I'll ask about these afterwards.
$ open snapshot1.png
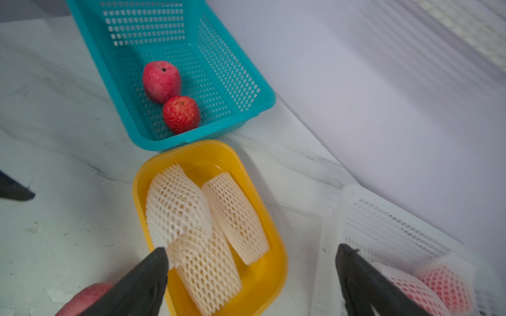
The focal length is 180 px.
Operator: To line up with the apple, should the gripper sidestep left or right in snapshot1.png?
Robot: left
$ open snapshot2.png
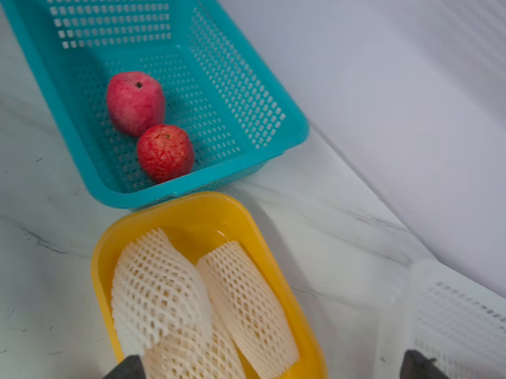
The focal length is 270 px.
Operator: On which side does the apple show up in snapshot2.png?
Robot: left
